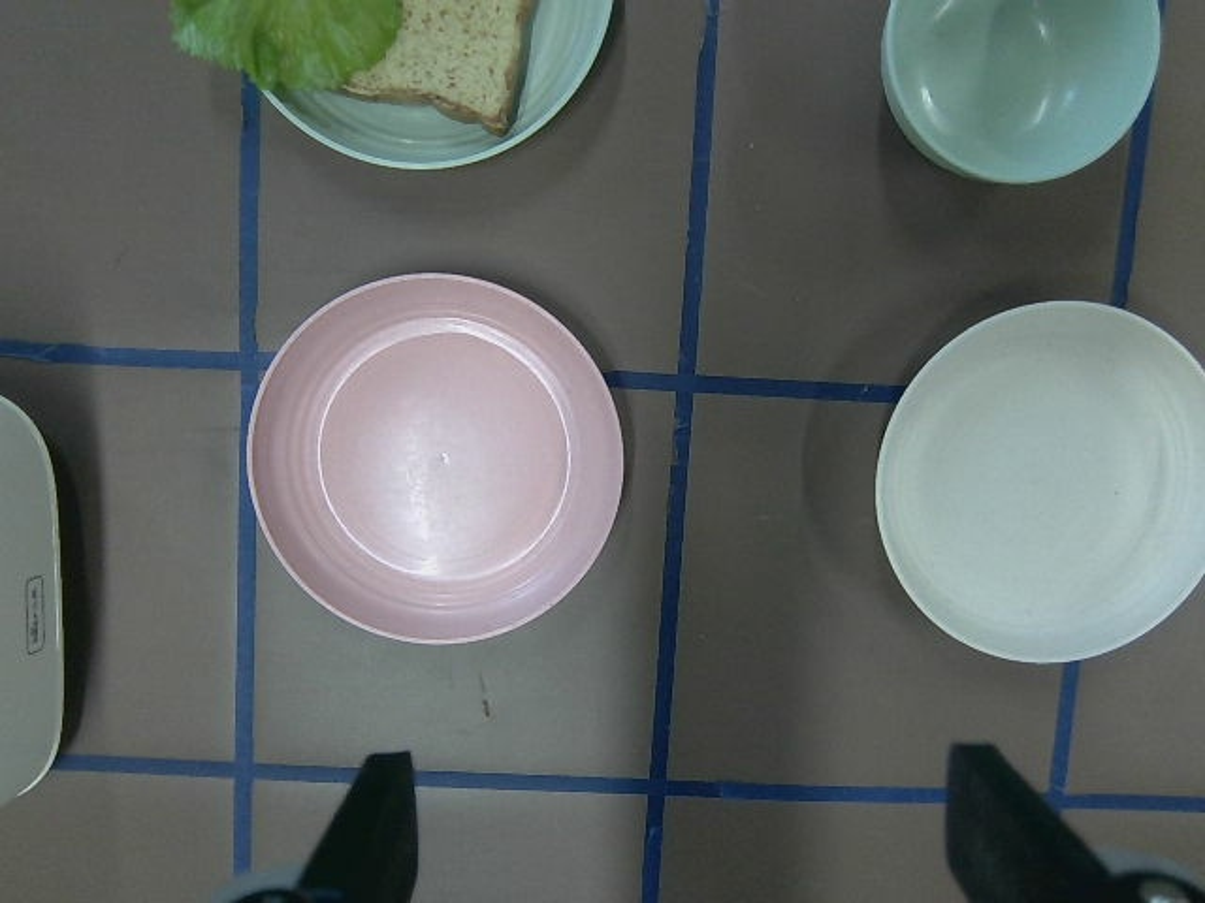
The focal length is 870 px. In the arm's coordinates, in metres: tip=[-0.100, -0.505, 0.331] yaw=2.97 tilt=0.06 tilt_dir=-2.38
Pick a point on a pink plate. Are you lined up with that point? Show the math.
Pink plate: pixel (437, 443)
Going straight down, the gripper lands at: (614, 520)
Error right in the image ≈ -0.099 m
Error up in the image ≈ 0.044 m
Image right, in the arm's axes = (cos(yaw), sin(yaw)) = (cos(2.97), sin(2.97)) = (-0.985, 0.171)
Image up, in the arm's axes = (-sin(yaw), cos(yaw)) = (-0.171, -0.985)
Move = error right × image right + error up × image up = -0.099 × (-0.985, 0.171) + 0.044 × (-0.171, -0.985) = (0.090, -0.060) m
Goal = tip + move = (-0.100, -0.505) + (0.090, -0.060) = (-0.010, -0.565) m
Length of the move = √(0.090² + (-0.060)²) = 0.108 m
Lined up (within 0.02 m)? 0.108 ≥ 0.02, so no
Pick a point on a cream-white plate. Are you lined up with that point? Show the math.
Cream-white plate: pixel (1040, 493)
Going straight down, the gripper lands at: (614, 520)
Error right in the image ≈ 0.245 m
Error up in the image ≈ 0.008 m
Image right, in the arm's axes = (cos(yaw), sin(yaw)) = (cos(2.97), sin(2.97)) = (-0.985, 0.171)
Image up, in the arm's axes = (-sin(yaw), cos(yaw)) = (-0.171, -0.985)
Move = error right × image right + error up × image up = 0.245 × (-0.985, 0.171) + 0.008 × (-0.171, -0.985) = (-0.243, 0.034) m
Goal = tip + move = (-0.100, -0.505) + (-0.243, 0.034) = (-0.343, -0.471) m
Length of the move = √((-0.243)² + 0.034²) = 0.245 m
Lined up (within 0.02 m)? 0.245 ≥ 0.02, so no
